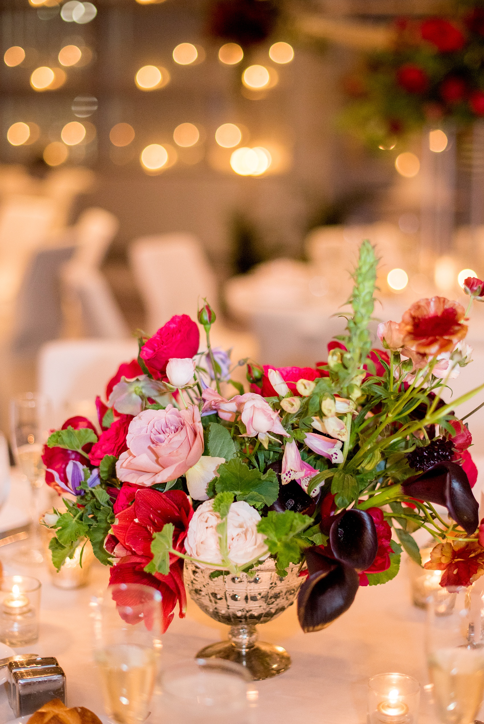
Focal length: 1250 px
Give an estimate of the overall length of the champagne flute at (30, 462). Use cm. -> It's about 23.2 centimetres long.
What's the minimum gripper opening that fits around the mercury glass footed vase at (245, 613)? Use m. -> Approximately 0.134 metres.
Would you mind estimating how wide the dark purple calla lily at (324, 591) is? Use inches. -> 2.7 inches wide.
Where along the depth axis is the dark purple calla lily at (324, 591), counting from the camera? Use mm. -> It's about 1134 millimetres away.
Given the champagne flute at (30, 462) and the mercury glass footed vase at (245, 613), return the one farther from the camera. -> The champagne flute.
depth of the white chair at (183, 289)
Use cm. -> The depth is 412.6 centimetres.
